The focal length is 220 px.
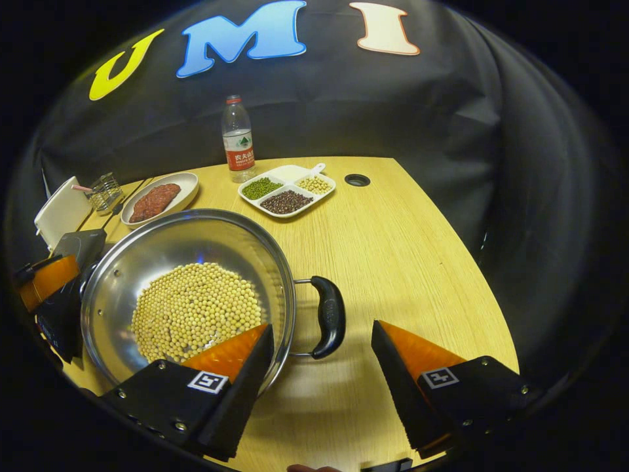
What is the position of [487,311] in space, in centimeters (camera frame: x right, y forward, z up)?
(23.0, 19.2, -11.2)

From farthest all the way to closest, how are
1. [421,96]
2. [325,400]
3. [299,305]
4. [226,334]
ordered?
[421,96] > [299,305] > [226,334] > [325,400]

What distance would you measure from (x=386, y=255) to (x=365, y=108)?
0.445m

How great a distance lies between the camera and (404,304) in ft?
0.715

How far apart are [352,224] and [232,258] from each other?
191 mm

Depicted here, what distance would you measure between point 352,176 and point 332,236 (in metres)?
0.221

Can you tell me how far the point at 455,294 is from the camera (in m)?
0.220

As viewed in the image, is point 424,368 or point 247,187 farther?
point 247,187

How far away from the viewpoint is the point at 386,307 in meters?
0.217

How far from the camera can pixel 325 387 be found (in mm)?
151

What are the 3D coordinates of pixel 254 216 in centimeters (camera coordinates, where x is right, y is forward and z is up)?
(-10.5, 35.8, 3.9)

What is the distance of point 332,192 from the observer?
0.405 m

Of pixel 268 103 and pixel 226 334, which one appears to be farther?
pixel 268 103

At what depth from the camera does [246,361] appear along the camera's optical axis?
3.48 inches

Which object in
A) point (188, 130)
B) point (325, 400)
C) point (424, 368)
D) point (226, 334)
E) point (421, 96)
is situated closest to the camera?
point (424, 368)

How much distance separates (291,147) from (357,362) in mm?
560

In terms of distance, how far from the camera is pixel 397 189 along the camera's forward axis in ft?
1.367

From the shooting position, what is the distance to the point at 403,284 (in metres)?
0.239

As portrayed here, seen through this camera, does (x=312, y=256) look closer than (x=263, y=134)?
Yes

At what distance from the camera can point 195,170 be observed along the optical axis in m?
0.531

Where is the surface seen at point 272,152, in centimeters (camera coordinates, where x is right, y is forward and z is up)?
(-11.6, 53.5, 26.3)

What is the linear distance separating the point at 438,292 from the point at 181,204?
1.529ft

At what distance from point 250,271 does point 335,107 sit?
0.489 metres
